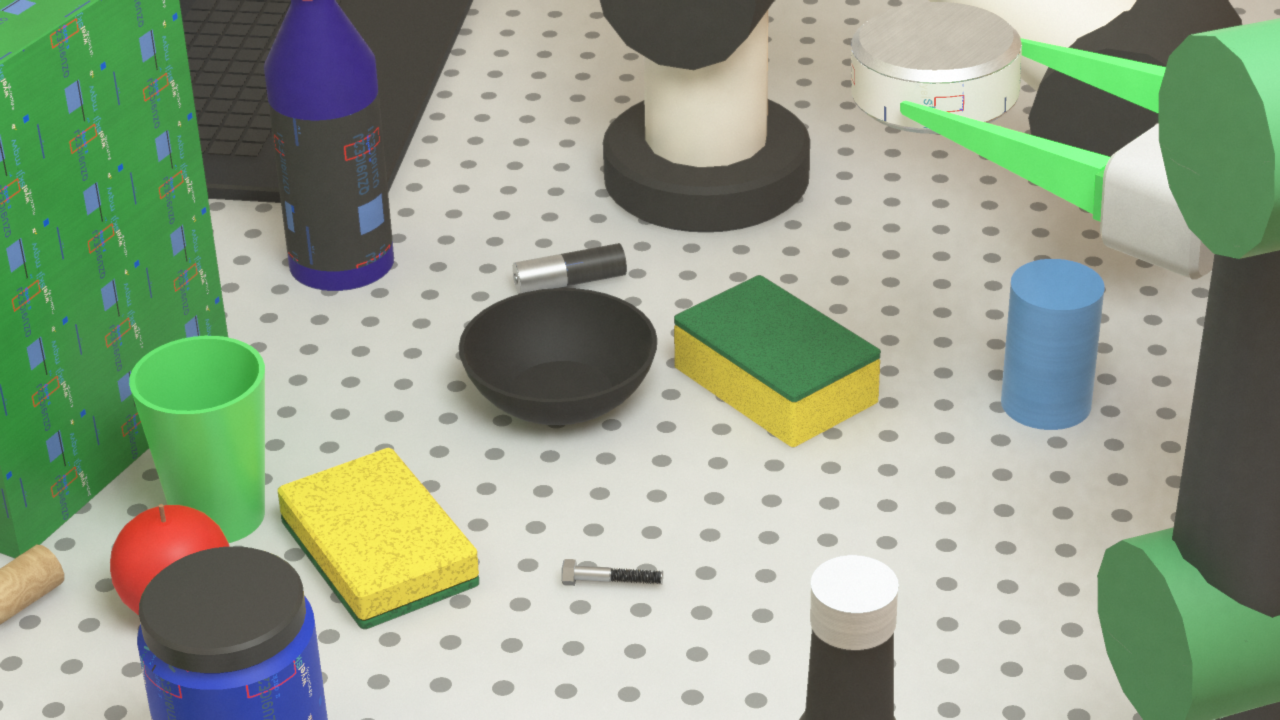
[request] Please, the length of the cup located at (209, 441) in centimeters?
[reply] 9cm
[request] Please, the length of the cylinder located at (1051, 343) in centimeters?
[reply] 10cm
[request] Using depth, how far is the cylinder located at (1051, 343) from the bolt located at (606, 574) in centimeters?
[reply] 29cm
[request] I'm about to grab the cup located at (209, 441). How wide is it in centimeters?
[reply] 6cm
[request] How broad is the cylinder located at (1051, 343) in centimeters?
[reply] 5cm
[request] Roughly how far is the can located at (935, 63) from the cup located at (209, 441) in the actual scene in centimeters?
[reply] 43cm
